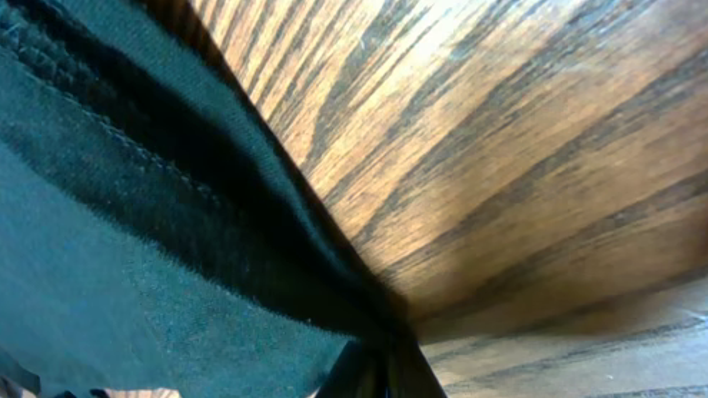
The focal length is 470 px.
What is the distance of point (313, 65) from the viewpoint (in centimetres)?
6.9

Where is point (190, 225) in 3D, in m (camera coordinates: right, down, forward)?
(-0.033, 0.005, 0.096)

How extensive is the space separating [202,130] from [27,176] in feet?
0.275

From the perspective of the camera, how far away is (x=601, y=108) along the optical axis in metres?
0.051

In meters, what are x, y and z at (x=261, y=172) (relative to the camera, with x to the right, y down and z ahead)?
(-0.017, -0.005, 0.088)

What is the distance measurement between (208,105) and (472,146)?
0.158 ft

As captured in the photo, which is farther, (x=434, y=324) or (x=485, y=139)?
(x=434, y=324)

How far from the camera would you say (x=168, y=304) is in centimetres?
11.8

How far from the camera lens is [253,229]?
96 mm

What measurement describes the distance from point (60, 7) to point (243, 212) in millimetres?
49

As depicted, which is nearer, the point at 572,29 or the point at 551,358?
the point at 572,29

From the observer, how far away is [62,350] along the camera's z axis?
27.2 cm

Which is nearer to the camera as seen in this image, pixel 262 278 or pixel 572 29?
pixel 572 29

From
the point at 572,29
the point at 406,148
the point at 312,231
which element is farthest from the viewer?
the point at 312,231

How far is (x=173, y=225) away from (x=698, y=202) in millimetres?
90

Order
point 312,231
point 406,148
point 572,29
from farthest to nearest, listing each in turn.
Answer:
point 312,231 > point 406,148 > point 572,29

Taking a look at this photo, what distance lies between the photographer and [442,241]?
77 millimetres

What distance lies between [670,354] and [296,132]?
68 millimetres

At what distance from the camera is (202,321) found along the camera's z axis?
0.115 m

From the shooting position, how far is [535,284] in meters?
0.072

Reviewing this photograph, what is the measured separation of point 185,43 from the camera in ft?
0.257

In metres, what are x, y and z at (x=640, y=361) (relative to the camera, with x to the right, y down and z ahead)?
(0.045, 0.026, 0.071)

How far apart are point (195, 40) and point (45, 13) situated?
0.101ft
